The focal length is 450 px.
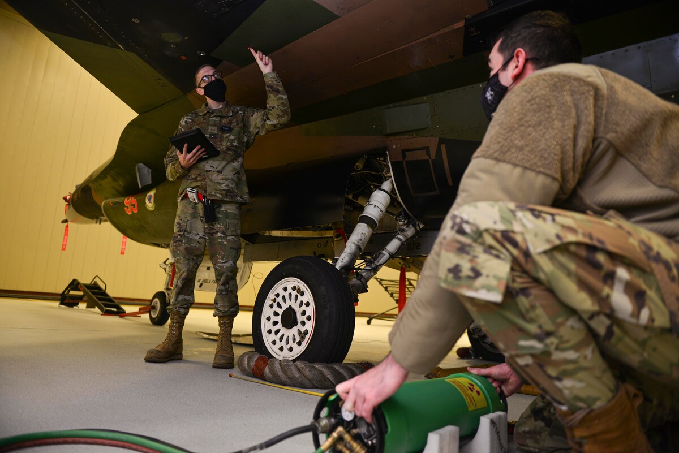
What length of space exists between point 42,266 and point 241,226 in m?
7.93

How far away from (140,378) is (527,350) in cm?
197

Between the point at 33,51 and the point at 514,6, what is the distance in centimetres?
1074

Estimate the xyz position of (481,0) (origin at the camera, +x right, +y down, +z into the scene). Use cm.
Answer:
(67, -107, 212)

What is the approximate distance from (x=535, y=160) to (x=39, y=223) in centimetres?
1059

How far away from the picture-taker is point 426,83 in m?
2.55

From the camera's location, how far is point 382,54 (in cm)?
257

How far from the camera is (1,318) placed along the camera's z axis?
445cm

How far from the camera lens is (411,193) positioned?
2631mm

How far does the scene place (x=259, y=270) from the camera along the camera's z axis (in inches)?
465

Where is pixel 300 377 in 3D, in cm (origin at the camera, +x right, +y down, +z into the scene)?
(-19, 73, 218)

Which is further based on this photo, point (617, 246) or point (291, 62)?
point (291, 62)

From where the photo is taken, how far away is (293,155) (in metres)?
3.24

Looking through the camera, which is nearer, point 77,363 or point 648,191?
point 648,191

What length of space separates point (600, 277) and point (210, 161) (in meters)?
2.59

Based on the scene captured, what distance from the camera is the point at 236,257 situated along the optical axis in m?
2.87

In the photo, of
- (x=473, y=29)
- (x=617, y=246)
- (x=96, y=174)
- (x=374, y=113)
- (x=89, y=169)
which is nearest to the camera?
(x=617, y=246)

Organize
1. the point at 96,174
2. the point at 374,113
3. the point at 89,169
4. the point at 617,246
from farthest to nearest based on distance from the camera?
the point at 89,169 → the point at 96,174 → the point at 374,113 → the point at 617,246

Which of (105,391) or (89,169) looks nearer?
(105,391)

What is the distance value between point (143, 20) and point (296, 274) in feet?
6.70

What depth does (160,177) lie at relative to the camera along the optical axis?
4.62 metres

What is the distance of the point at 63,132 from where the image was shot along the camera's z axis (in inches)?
386

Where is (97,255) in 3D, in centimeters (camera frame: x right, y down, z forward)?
(-535, 64, 993)
